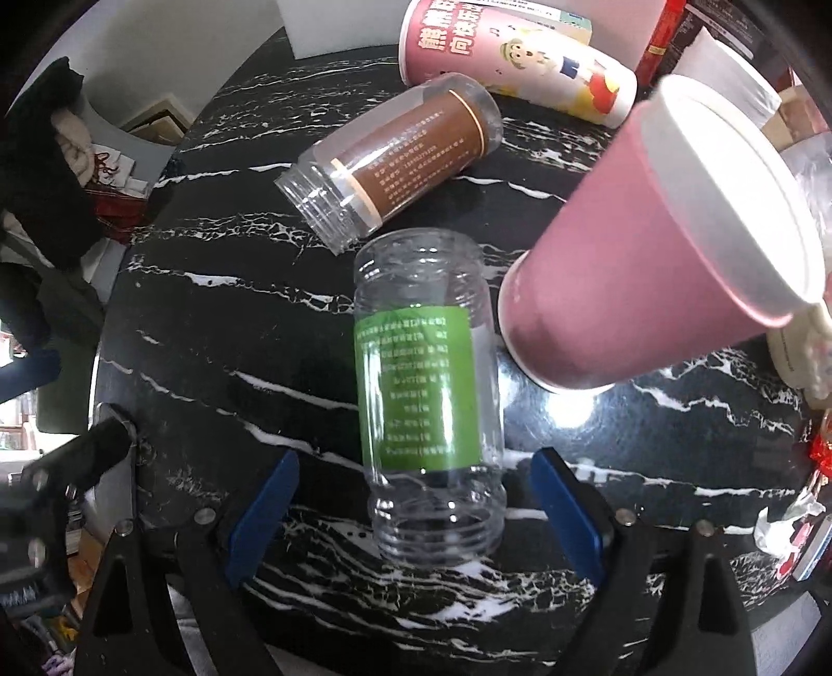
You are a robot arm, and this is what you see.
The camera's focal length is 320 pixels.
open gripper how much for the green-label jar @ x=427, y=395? 0.053 m.
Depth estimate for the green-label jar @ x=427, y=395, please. 0.106 m.
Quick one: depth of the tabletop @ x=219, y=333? 0.183 m.
